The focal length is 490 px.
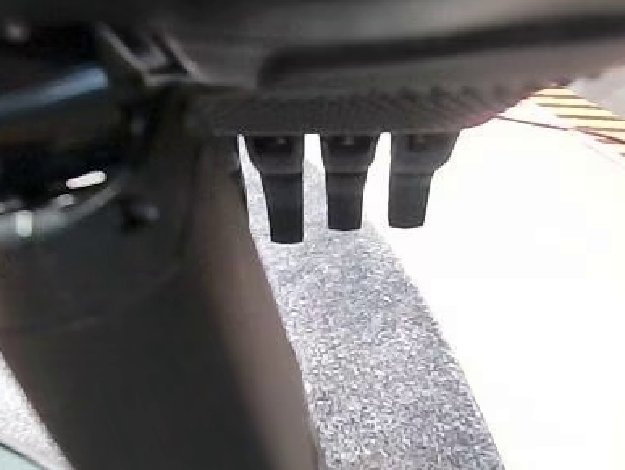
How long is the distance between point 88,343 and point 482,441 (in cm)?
40.8

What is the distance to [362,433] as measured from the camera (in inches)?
16.50

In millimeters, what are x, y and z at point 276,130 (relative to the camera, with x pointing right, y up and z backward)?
(-5, 15, -71)

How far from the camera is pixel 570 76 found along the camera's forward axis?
6.3 cm

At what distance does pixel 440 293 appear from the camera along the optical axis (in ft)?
1.780

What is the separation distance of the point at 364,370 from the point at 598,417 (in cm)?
20.2

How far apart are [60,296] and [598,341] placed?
512 mm

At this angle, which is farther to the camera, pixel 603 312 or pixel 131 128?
pixel 603 312

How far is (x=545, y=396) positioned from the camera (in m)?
0.424

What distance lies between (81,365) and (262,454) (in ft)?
0.114

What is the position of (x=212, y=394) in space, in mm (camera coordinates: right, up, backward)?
(-15, -24, -72)

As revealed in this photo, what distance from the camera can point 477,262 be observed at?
22.65 inches

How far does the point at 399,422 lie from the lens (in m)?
0.422

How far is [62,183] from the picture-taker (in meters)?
0.063

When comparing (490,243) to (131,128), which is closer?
(131,128)

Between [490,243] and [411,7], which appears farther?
[490,243]

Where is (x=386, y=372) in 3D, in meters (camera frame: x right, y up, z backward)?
(0.073, -0.135, -0.469)

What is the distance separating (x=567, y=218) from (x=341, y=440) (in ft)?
1.321

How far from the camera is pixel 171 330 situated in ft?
0.214

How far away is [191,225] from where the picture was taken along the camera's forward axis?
0.063 metres

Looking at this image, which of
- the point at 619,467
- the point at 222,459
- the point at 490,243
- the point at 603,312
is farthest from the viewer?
the point at 490,243

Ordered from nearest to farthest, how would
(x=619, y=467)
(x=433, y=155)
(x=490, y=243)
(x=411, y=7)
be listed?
(x=411, y=7)
(x=433, y=155)
(x=619, y=467)
(x=490, y=243)

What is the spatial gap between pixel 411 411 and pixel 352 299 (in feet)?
0.525
